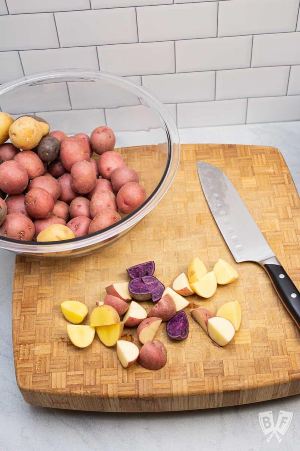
(1) Can you tell whether the cut potato piece @ column 231, row 313 is broader than 0.018 metres? (yes/no)
Solution: yes
(2) The red potato @ column 73, row 151 width?
Solution: 0.049 metres
(3) The white subway tile @ column 97, row 26 and the yellow potato @ column 55, row 233: which is further from the camera?
Solution: the white subway tile
(4) What's the real length of the yellow potato @ column 55, row 233, longest dimension?
Solution: 0.050 metres
